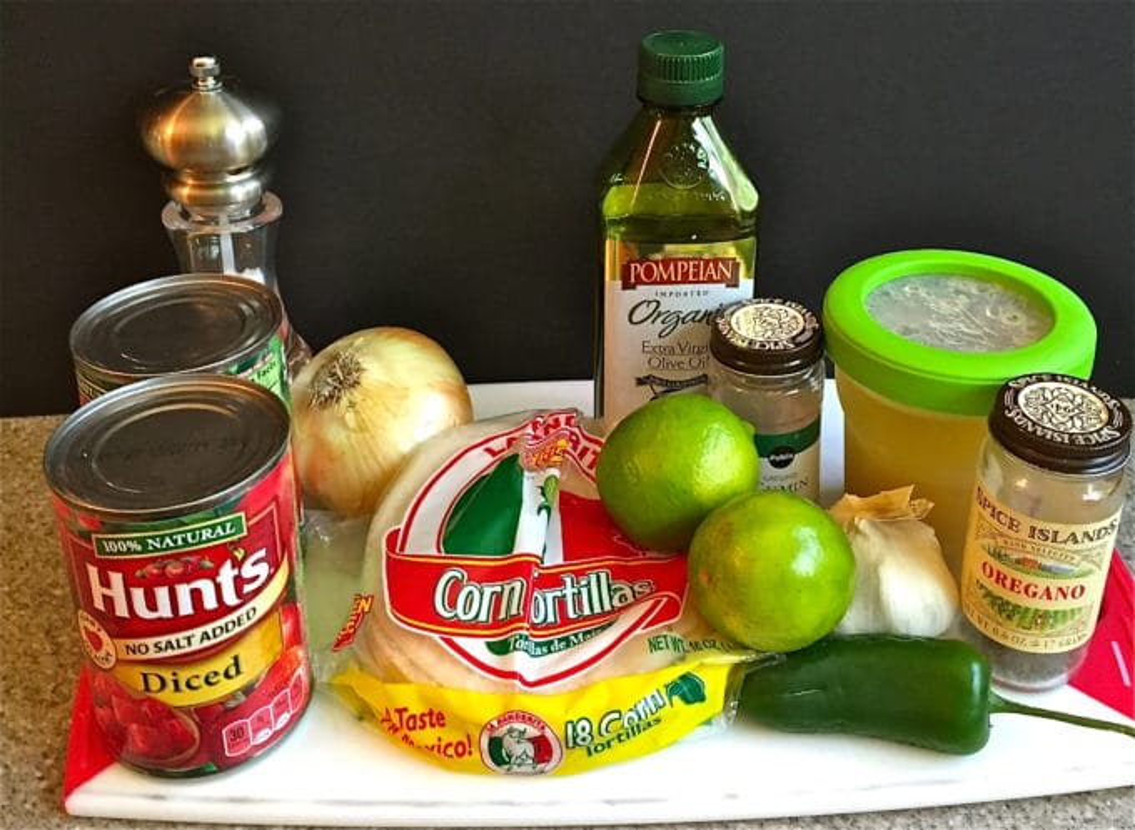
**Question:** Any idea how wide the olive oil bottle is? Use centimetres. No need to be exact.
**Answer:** 6 cm.

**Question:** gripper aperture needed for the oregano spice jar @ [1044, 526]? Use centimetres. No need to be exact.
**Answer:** 5 cm.

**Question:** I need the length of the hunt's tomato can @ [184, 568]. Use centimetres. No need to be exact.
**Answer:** 13 cm.

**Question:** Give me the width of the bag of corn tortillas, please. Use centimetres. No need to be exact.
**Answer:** 13 cm.

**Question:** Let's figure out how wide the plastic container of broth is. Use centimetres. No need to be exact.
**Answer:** 10 cm.

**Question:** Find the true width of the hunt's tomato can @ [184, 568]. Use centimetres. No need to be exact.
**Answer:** 7 cm.

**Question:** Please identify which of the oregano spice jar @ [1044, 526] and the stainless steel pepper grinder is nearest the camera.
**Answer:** The oregano spice jar.

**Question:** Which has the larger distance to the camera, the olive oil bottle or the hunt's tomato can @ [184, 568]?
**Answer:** The olive oil bottle.

